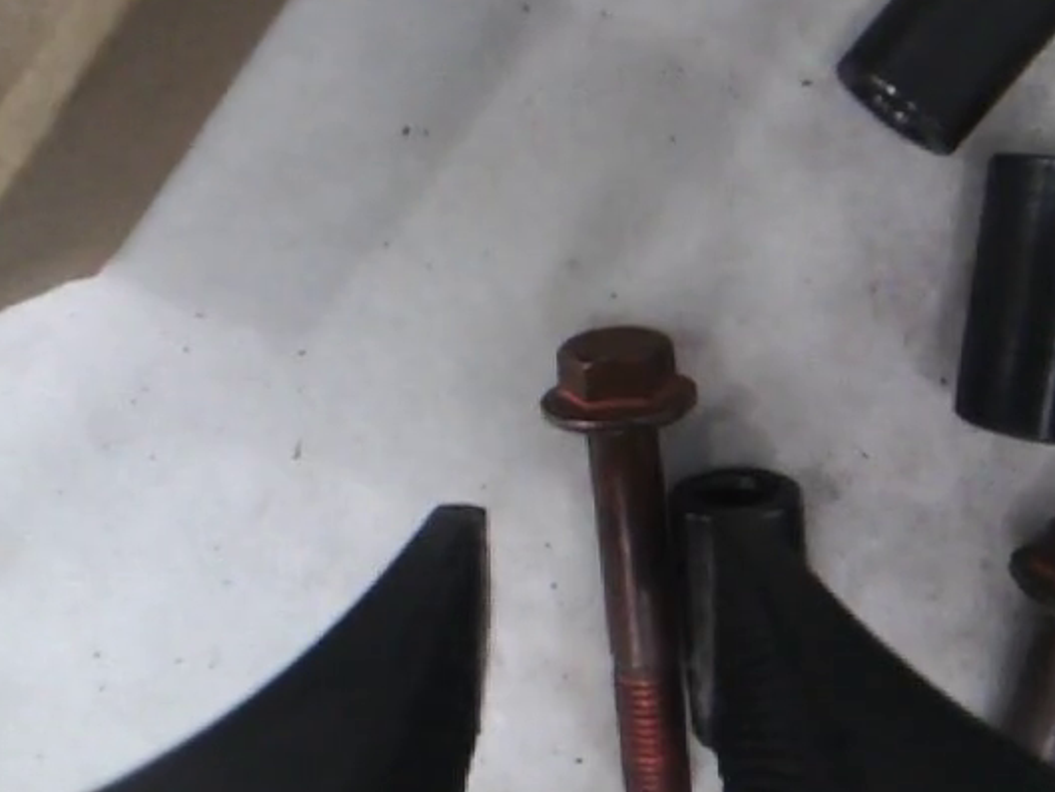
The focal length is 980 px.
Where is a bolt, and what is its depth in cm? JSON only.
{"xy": [621, 388], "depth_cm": 12.3}
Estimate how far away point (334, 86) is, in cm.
13.5
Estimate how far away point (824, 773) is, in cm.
6.9
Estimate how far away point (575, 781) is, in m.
0.150
